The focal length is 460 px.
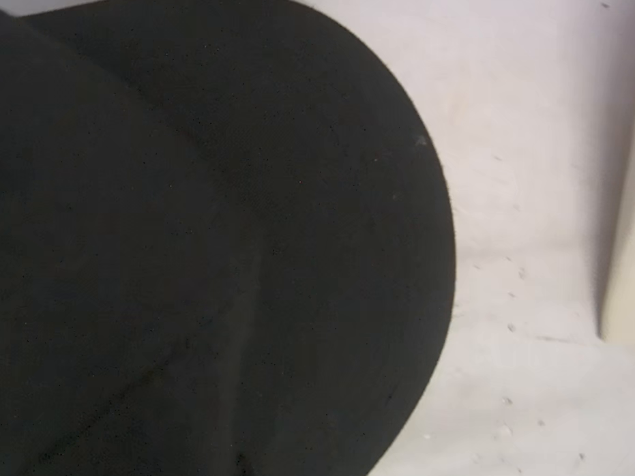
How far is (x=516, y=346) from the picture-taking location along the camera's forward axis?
20.7cm

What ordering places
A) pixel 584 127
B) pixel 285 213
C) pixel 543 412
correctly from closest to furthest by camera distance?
pixel 285 213 < pixel 543 412 < pixel 584 127

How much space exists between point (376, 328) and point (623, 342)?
11.9cm

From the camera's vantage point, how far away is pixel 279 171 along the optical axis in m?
0.157

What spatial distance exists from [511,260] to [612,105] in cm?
8.9

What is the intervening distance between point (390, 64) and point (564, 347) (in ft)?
0.428

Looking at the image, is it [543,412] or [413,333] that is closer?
[413,333]

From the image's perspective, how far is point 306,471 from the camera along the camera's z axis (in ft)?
0.506

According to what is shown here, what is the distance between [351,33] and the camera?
186mm

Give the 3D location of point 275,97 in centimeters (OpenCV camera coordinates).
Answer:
(-1.6, -4.7, 16.2)

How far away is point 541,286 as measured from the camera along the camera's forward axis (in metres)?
0.215

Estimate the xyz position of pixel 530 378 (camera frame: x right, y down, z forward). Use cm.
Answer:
(8.1, 5.2, 20.7)

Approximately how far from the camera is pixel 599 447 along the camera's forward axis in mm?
212

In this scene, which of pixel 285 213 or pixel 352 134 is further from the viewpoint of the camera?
pixel 352 134

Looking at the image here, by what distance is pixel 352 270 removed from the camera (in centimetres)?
16.5

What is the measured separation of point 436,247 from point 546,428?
82 mm

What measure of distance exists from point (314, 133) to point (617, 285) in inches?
5.54

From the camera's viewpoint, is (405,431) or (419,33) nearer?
(405,431)

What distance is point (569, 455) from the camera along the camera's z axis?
207 mm

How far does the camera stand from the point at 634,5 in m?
0.255

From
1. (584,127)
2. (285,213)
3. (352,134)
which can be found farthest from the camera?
(584,127)

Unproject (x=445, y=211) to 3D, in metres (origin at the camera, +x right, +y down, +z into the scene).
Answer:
(0.046, -0.010, 0.189)
